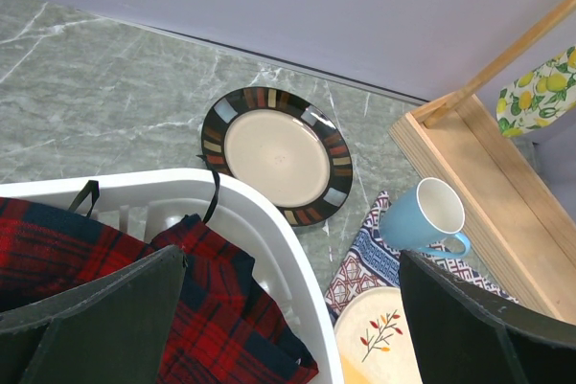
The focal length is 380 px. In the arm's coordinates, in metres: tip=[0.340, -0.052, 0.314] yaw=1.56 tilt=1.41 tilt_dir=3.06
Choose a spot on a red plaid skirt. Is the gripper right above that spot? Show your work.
Red plaid skirt: at (235, 362)
Spot straight below the gripper: (212, 326)
Error right in the image ≈ 0.019 m
Error up in the image ≈ -0.022 m
Image right, in the arm's axes = (cos(yaw), sin(yaw)) = (cos(1.56), sin(1.56)) = (0.011, 1.000)
Image up, in the arm's axes = (-sin(yaw), cos(yaw)) = (-1.000, 0.011)
Move = error right × image right + error up × image up = 0.019 × (0.011, 1.000) + (-0.022) × (-1.000, 0.011) = (0.022, 0.019) m
Target = tip + move = (0.340, -0.052) + (0.022, 0.019) = (0.362, -0.033) m
Distance to move = √(0.022² + 0.019²) = 0.029 m
Lined up (within 0.02 m)? 0.029 ≥ 0.02, so no
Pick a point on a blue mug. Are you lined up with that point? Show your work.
Blue mug: at (403, 226)
Spot straight below the gripper: (212, 326)
Error right in the image ≈ 0.261 m
Error up in the image ≈ 0.181 m
Image right, in the arm's axes = (cos(yaw), sin(yaw)) = (cos(1.56), sin(1.56)) = (0.011, 1.000)
Image up, in the arm's axes = (-sin(yaw), cos(yaw)) = (-1.000, 0.011)
Move = error right × image right + error up × image up = 0.261 × (0.011, 1.000) + 0.181 × (-1.000, 0.011) = (-0.178, 0.263) m
Target = tip + move = (0.340, -0.052) + (-0.178, 0.263) = (0.162, 0.211) m
Distance to move = √((-0.178)² + 0.263²) = 0.318 m
Lined up (within 0.02 m)? 0.318 ≥ 0.02, so no
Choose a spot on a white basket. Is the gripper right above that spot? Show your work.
White basket: at (171, 194)
Spot straight below the gripper: (212, 326)
Error right in the image ≈ -0.045 m
Error up in the image ≈ 0.103 m
Image right, in the arm's axes = (cos(yaw), sin(yaw)) = (cos(1.56), sin(1.56)) = (0.011, 1.000)
Image up, in the arm's axes = (-sin(yaw), cos(yaw)) = (-1.000, 0.011)
Move = error right × image right + error up × image up = -0.045 × (0.011, 1.000) + 0.103 × (-1.000, 0.011) = (-0.103, -0.044) m
Target = tip + move = (0.340, -0.052) + (-0.103, -0.044) = (0.237, -0.096) m
Distance to move = √((-0.103)² + (-0.044)²) = 0.112 m
Lined up (within 0.02 m)? 0.112 ≥ 0.02, so no
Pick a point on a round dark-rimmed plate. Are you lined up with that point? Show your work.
Round dark-rimmed plate: at (266, 138)
Spot straight below the gripper: (212, 326)
Error right in the image ≈ 0.070 m
Error up in the image ≈ 0.302 m
Image right, in the arm's axes = (cos(yaw), sin(yaw)) = (cos(1.56), sin(1.56)) = (0.011, 1.000)
Image up, in the arm's axes = (-sin(yaw), cos(yaw)) = (-1.000, 0.011)
Move = error right × image right + error up × image up = 0.070 × (0.011, 1.000) + 0.302 × (-1.000, 0.011) = (-0.301, 0.073) m
Target = tip + move = (0.340, -0.052) + (-0.301, 0.073) = (0.039, 0.021) m
Distance to move = √((-0.301)² + 0.073²) = 0.310 m
Lined up (within 0.02 m)? 0.310 ≥ 0.02, so no
